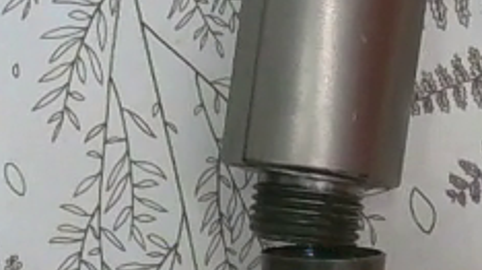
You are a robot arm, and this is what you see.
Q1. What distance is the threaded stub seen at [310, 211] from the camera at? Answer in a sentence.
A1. In this image, the depth of the threaded stub seen at [310, 211] is roughly 5.3 inches.

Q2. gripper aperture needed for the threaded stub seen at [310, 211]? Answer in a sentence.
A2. Side to side, the width of the threaded stub seen at [310, 211] is about 0.4 inches.

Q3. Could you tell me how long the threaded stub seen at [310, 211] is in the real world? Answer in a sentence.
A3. At its longest, the threaded stub seen at [310, 211] measures roughly 0.7 inches.

